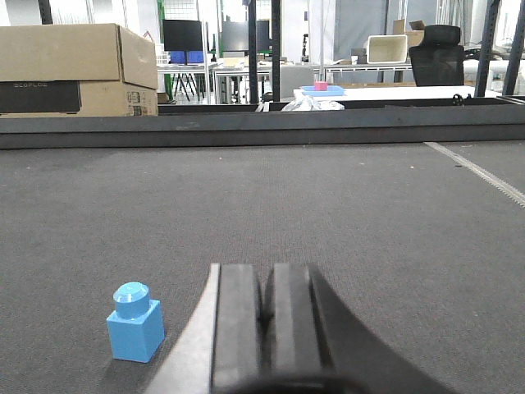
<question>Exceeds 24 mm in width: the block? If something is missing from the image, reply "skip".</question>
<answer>yes</answer>
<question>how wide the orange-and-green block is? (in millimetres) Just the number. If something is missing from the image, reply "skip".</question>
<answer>skip</answer>
